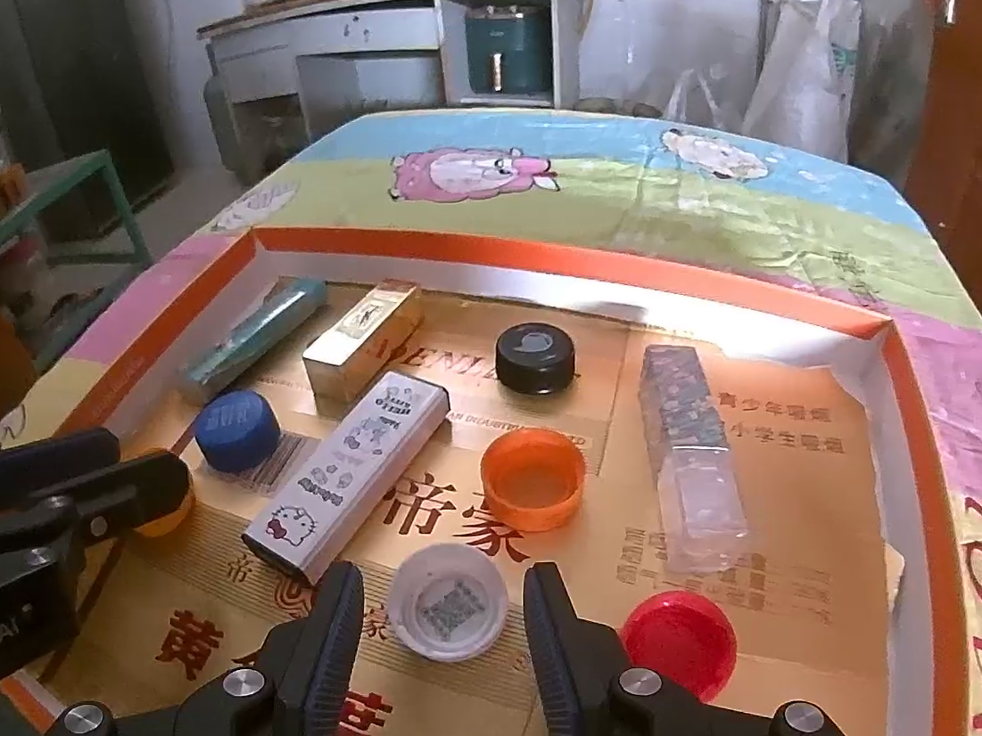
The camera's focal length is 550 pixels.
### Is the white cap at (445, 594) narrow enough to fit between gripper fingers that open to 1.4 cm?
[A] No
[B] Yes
A

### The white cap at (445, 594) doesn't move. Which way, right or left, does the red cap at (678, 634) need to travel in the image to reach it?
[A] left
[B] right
A

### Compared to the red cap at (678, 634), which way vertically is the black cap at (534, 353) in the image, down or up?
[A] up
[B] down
A

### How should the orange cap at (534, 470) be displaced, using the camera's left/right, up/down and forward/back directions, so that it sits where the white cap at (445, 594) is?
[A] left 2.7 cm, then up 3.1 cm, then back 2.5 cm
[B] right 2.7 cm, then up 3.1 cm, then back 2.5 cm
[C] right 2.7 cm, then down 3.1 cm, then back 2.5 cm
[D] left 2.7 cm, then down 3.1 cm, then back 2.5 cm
D

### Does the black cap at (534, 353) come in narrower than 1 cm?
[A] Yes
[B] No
B

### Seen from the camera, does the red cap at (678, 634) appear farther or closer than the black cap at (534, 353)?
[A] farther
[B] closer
B

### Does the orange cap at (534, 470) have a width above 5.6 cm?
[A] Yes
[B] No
B

